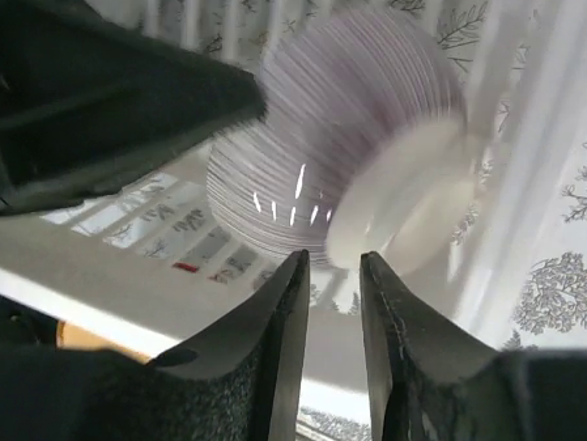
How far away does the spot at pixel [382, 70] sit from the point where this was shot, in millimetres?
approx. 167 mm
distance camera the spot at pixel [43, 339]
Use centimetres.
approx. 48.4 cm
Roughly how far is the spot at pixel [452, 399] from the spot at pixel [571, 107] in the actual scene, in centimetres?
approx. 14.4 cm
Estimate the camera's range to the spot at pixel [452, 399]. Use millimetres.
approx. 43 mm
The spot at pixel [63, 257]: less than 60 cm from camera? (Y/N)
Y
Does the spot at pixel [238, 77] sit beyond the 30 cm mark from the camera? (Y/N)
N
